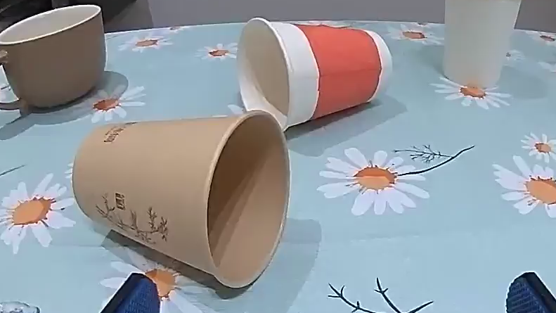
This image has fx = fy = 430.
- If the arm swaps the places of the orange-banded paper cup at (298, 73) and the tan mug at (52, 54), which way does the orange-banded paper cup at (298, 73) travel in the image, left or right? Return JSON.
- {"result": "left"}
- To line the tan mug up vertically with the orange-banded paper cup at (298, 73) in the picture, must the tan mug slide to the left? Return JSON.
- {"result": "no"}
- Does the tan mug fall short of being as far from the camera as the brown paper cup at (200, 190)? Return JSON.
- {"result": "no"}
